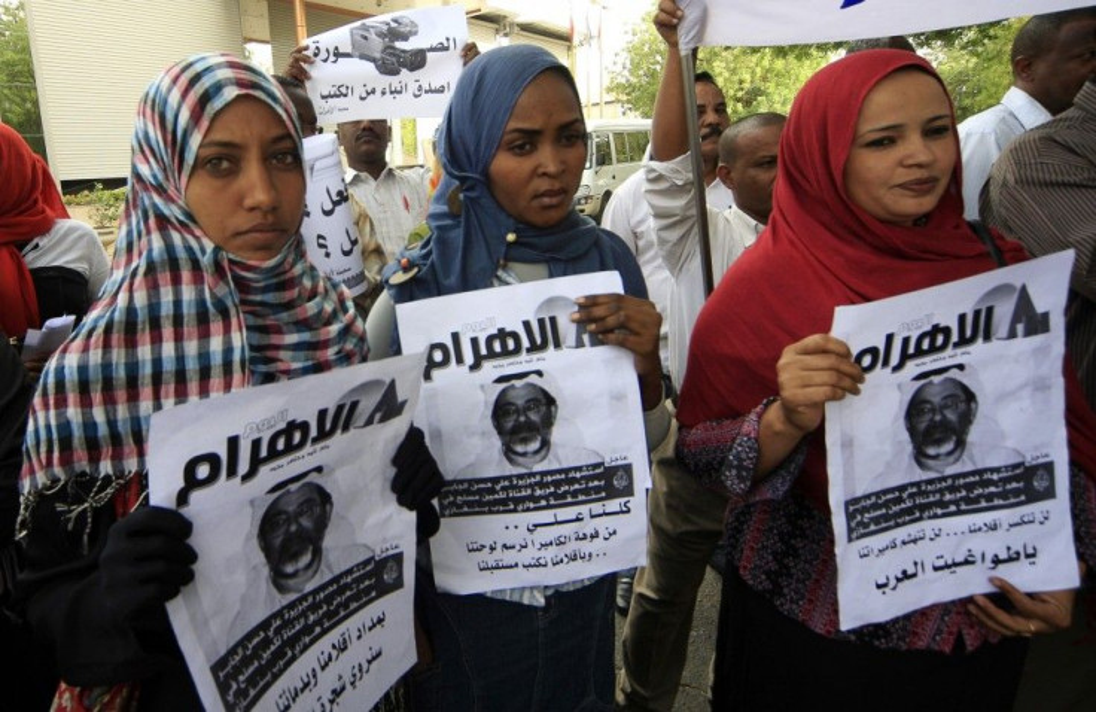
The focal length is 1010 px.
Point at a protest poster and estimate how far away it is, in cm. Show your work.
Position in the image: (952, 444)
Edges: (913, 608), (993, 271)
Size in pixels = √((993 - 913)² + (608 - 271)²) = 346 px
Physical size ≈ 41.3 cm
Depth = focal length · physical size / size in pixels = 1010 · 41.3 / 346 = 120.6 cm
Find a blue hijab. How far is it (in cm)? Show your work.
Position in the image: (480, 212)
Edges: (486, 54), (489, 286)
Size in pixels = √((489 - 486)² + (286 - 54)²) = 232 px
Physical size ≈ 30.9 cm
Depth = focal length · physical size / size in pixels = 1010 · 30.9 / 232 = 134.5 cm
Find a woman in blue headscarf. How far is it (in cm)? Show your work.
Position in the image: (510, 248)
Edges: (518, 46), (527, 708)
Size in pixels = √((527 - 518)² + (708 - 46)²) = 662 px
Physical size ≈ 87.4 cm
Depth = focal length · physical size / size in pixels = 1010 · 87.4 / 662 = 133.3 cm
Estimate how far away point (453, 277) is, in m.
1.32
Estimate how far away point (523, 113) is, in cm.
131.3
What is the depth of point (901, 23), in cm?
145.8
